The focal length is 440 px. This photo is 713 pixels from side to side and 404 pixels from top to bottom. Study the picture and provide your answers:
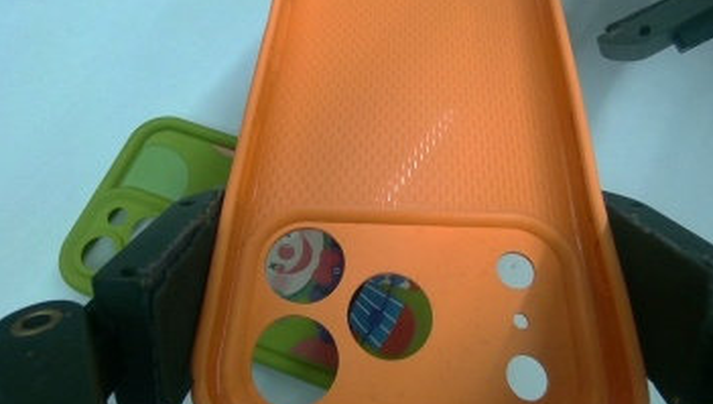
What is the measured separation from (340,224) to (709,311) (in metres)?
0.058

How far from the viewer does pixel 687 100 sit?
7.81 inches

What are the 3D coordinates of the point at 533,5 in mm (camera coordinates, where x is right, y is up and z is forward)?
(43, 48, 105)

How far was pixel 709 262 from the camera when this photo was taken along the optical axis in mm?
59

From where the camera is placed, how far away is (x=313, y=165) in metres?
0.092

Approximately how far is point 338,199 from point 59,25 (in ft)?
0.690

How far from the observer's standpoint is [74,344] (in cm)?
5.6

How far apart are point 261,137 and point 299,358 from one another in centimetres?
8.7

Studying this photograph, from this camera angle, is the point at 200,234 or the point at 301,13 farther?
the point at 301,13

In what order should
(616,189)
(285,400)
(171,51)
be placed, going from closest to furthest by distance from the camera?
(285,400), (616,189), (171,51)

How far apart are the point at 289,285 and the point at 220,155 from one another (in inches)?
2.36

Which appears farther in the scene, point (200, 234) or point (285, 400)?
point (285, 400)

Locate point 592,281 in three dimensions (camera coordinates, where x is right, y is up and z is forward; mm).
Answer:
(42, -14, 78)

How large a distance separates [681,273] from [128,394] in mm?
81

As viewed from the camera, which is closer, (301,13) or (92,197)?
(301,13)

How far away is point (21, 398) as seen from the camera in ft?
0.156

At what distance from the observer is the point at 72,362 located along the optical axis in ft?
0.174

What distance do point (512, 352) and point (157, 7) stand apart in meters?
0.227

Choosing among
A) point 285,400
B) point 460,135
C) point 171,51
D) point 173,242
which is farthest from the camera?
point 171,51

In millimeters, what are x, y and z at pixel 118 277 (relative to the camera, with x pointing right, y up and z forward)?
(-32, -10, 60)

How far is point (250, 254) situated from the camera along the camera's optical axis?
0.085 m

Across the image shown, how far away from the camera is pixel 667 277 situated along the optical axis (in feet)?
0.215

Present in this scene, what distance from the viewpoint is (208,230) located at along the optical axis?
0.259ft
